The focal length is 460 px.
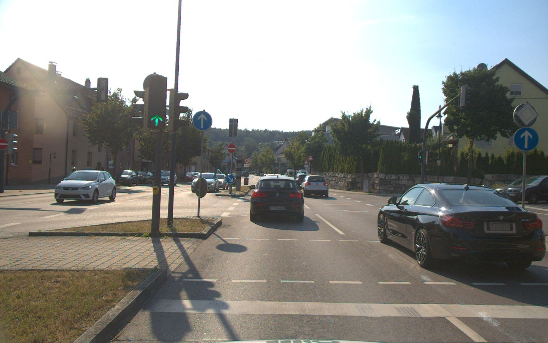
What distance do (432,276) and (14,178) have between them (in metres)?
35.7

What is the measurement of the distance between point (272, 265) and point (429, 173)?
33463mm

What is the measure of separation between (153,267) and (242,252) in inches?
80.3

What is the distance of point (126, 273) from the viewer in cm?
616

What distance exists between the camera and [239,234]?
11.5 m

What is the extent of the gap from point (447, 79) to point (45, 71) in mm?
38449

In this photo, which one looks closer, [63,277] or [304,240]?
[63,277]

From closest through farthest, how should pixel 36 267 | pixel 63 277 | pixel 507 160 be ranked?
pixel 63 277, pixel 36 267, pixel 507 160

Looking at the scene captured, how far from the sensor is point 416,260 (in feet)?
27.4

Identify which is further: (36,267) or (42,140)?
(42,140)

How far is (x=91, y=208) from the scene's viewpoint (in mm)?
18145

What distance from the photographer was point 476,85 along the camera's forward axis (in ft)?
120

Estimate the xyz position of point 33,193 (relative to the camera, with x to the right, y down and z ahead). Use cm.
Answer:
(-1484, 140, 2794)

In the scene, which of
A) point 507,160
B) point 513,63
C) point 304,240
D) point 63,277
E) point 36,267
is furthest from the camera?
point 513,63

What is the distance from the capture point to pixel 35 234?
10.3 metres

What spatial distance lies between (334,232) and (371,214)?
6.14 meters

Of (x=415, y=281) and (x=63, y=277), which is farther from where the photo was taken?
(x=415, y=281)

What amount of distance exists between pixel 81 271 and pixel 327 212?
44.8ft

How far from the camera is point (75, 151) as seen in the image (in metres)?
44.7

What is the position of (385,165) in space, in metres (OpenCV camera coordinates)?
(9.54, -0.30, 41.13)

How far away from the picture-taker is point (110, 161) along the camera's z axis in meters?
53.4

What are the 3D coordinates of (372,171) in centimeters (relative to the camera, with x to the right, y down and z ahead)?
(934, 27, 4556)

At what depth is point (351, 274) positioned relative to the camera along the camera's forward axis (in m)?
7.07
